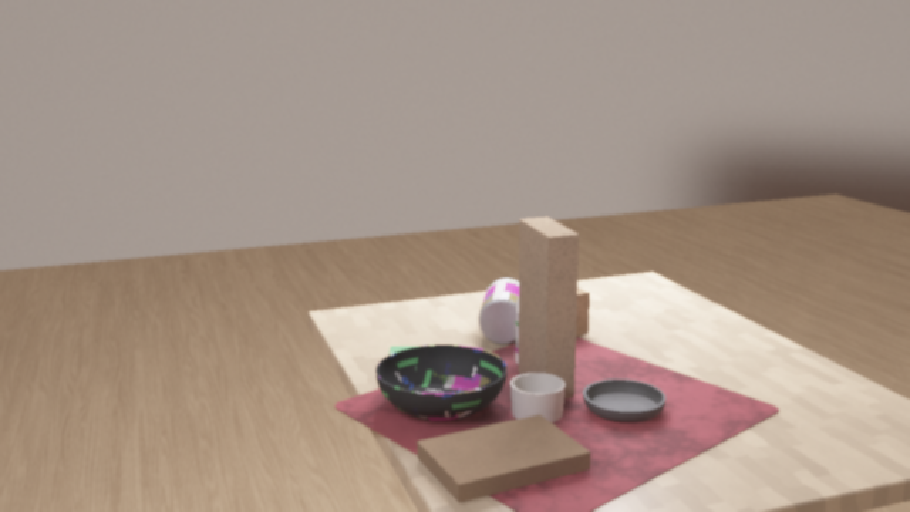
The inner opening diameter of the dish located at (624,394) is 0.10 m.
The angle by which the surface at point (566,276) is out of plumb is 0 deg.
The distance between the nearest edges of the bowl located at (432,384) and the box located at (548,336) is 0.05 m.
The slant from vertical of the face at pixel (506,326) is 0 deg.
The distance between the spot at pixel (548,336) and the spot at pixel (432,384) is 0.17 m.
